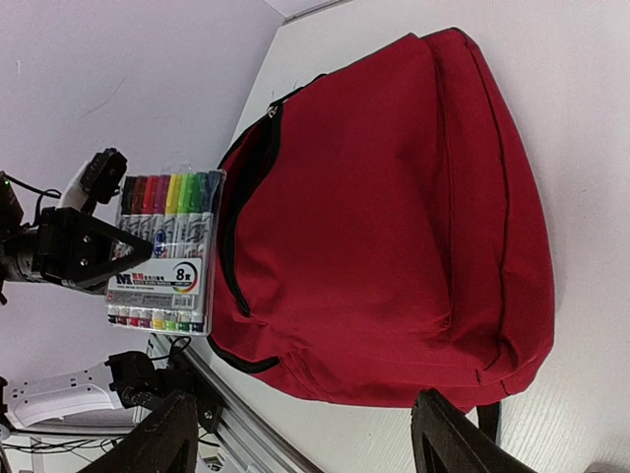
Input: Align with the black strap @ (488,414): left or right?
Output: right
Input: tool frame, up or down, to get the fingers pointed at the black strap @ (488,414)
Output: down
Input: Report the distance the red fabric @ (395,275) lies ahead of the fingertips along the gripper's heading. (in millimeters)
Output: about 85 mm
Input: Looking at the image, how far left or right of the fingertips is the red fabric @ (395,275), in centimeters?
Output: 4.4 cm to the right
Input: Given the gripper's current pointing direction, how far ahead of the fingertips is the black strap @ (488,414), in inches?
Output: about 3.3 in
